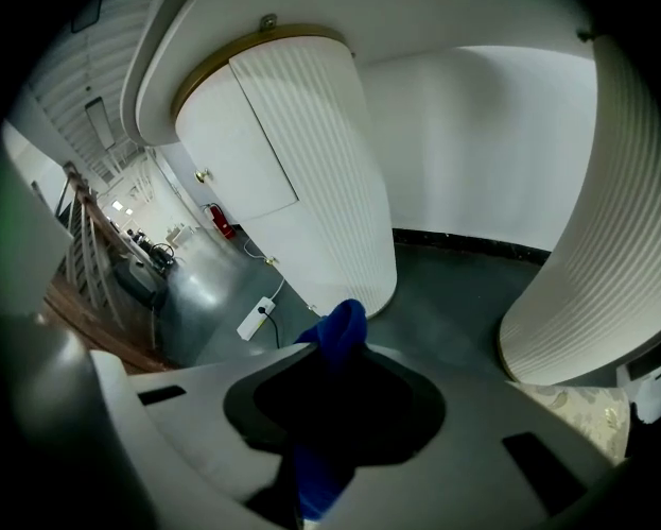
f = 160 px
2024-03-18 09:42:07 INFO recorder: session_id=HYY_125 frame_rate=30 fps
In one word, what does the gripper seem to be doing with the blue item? Holding
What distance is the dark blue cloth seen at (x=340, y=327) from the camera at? 0.107 meters.
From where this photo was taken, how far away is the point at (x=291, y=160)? 0.196 meters.
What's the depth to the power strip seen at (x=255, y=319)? 0.720 meters.
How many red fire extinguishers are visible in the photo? Just one
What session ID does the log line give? The session ID is HYY_125.
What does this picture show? A fisheye view from a gripper holding something blue, with a curved white ribbed cabinet and a dark grey floor beyond it.
